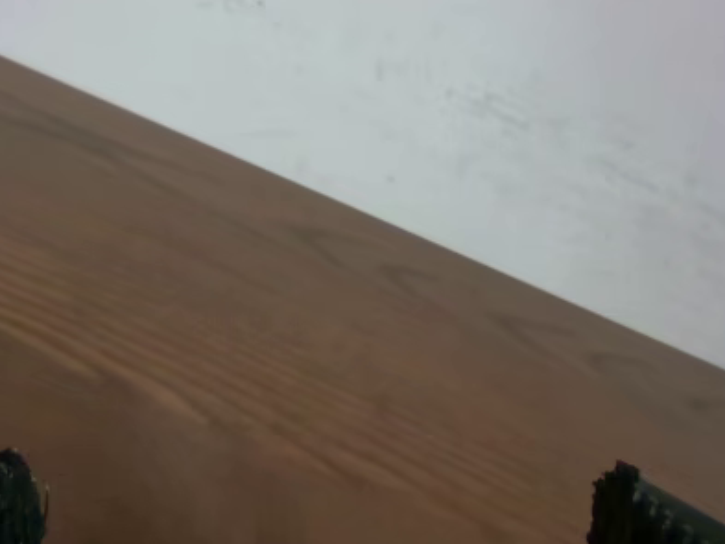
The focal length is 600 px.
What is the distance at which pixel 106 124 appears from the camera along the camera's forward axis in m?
0.53

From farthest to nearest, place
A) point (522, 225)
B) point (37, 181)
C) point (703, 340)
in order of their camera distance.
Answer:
point (703, 340) → point (522, 225) → point (37, 181)

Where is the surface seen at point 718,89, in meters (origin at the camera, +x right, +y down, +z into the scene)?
(0.303, -0.156, 0.541)

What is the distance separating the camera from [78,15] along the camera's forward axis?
53.8 centimetres

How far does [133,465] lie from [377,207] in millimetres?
394

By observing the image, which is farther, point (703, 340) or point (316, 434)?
point (703, 340)

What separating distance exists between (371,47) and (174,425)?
0.38m

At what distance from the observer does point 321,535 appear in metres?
0.28

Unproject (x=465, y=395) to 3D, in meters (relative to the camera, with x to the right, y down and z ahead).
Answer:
(0.071, 0.087, 0.424)

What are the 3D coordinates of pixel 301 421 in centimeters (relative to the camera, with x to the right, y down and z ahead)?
(-3.5, 8.5, 33.4)

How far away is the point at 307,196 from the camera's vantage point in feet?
1.92

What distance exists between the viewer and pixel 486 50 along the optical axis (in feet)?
1.76

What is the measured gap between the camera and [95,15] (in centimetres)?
53.8

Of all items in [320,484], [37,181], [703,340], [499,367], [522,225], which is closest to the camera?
[320,484]

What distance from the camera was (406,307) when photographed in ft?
1.60

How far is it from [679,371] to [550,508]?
0.32 m

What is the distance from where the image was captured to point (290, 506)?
0.28 metres

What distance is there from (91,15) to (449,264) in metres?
0.41

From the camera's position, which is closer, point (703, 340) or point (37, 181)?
point (37, 181)

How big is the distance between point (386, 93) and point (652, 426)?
364 millimetres

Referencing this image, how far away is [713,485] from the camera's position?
1.516 ft

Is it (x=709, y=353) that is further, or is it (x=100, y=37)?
(x=709, y=353)

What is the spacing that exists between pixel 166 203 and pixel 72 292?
0.462 feet
